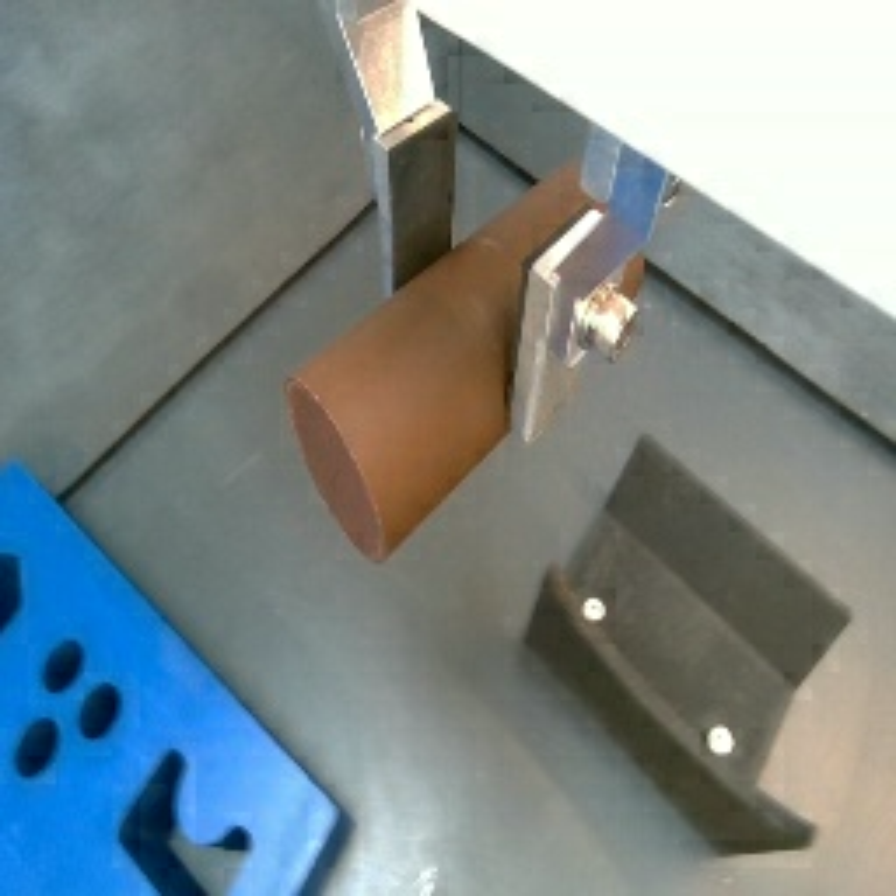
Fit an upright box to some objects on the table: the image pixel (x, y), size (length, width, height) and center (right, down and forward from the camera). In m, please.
1. black plastic bracket: [691, 635], [0.117, 0.107, 0.068], [0.120, 0.064, 0.272] m

